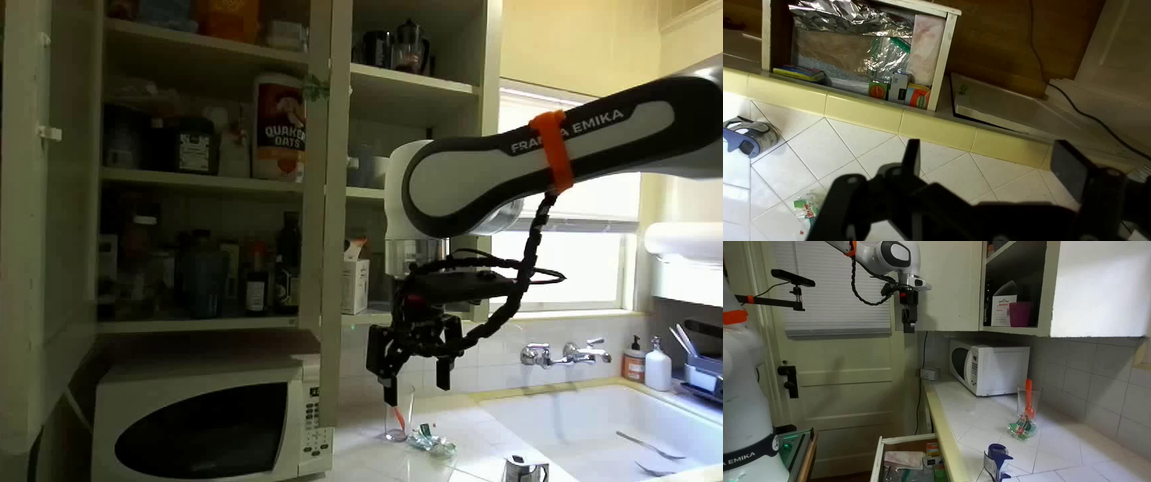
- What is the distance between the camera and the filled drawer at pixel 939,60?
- 58.1 cm
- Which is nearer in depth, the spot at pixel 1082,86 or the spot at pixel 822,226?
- The spot at pixel 822,226
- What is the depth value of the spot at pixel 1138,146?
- 64.8 cm
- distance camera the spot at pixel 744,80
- 48.1 cm
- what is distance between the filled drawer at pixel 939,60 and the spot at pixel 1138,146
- 56.8 cm
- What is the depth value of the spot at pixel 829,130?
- 51.2 cm
